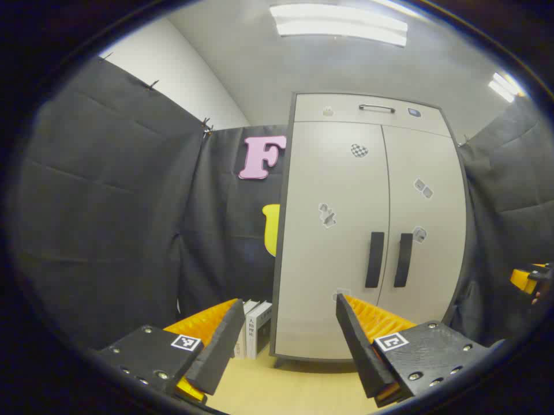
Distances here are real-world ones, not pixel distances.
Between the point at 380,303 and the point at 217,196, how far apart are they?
3.395 ft

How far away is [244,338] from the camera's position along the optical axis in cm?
49.8

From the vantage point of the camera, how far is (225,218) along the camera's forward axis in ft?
3.450

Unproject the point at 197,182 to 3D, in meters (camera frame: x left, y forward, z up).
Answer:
(0.517, 1.113, 0.185)

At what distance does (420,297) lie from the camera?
0.324 meters

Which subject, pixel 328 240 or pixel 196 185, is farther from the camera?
pixel 196 185

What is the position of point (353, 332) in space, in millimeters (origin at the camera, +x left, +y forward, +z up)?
(-44, 80, -86)

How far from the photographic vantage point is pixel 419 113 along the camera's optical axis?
1.309 ft

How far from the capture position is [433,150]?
1.230 feet

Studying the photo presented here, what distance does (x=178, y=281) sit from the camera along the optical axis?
0.918 m

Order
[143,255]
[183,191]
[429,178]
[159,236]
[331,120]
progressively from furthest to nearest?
[183,191]
[159,236]
[143,255]
[331,120]
[429,178]

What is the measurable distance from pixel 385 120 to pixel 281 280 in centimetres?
60.5

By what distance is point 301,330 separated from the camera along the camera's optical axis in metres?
0.402

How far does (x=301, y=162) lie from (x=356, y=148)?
0.524ft

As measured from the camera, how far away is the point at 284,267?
44.5 cm

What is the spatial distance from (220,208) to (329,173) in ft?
2.592

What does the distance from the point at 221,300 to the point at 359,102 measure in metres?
1.283

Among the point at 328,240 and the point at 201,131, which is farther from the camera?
the point at 201,131

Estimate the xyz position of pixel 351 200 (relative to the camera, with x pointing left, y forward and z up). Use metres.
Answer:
(-0.181, 0.426, 0.021)

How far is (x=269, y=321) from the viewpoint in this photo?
0.604 m

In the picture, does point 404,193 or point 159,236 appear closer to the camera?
point 404,193

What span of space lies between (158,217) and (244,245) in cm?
52.6

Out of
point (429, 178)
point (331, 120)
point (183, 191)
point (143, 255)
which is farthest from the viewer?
point (183, 191)
